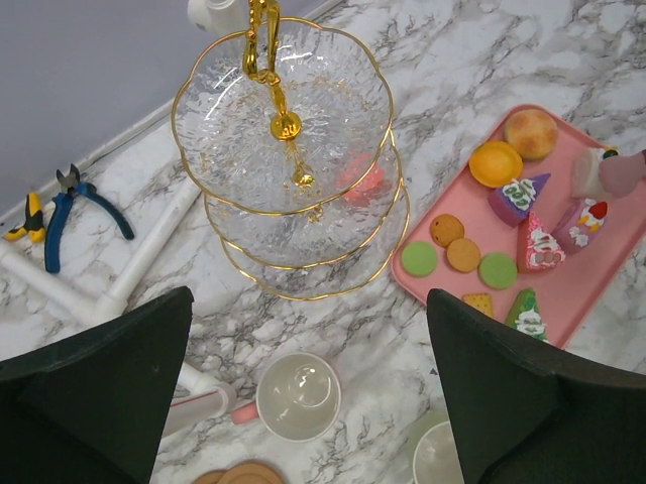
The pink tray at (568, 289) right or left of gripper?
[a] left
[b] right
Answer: [b] right
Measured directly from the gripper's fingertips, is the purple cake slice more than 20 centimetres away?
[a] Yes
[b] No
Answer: [a] Yes
